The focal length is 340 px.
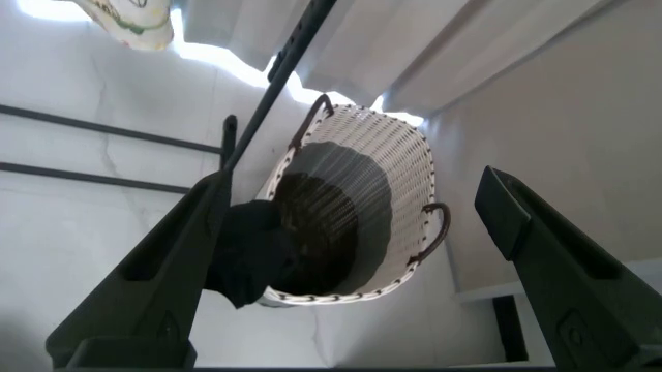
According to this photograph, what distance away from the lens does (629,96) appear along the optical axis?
37.84 inches

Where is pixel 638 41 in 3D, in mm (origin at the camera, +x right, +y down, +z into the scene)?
(916, -406, 961)

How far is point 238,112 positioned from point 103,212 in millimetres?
471

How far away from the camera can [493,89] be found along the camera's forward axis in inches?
51.43

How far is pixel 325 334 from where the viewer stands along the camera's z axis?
3.129 ft

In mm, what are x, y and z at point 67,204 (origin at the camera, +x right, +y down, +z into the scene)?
(-589, 52, 763)

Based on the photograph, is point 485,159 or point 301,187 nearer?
point 301,187

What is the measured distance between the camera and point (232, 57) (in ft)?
3.614

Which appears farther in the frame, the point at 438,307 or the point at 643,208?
the point at 438,307

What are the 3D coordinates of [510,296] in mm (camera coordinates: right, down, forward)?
(749, 462, 1331)

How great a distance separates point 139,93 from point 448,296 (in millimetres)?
1235

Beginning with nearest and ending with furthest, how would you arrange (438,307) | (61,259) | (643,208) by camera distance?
(61,259), (643,208), (438,307)

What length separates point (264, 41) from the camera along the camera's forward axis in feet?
3.453

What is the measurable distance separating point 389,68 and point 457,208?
61.7 cm

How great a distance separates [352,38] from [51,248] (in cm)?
97.6

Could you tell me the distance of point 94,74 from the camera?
0.877 m

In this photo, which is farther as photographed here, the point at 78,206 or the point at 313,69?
the point at 313,69

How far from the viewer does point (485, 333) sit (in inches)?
50.96

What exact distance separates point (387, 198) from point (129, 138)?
2.264 ft

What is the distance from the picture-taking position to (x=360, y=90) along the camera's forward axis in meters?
1.301

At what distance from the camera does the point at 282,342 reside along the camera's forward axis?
884 mm

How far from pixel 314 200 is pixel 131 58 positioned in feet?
2.152

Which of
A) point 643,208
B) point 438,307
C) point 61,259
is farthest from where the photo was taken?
point 438,307
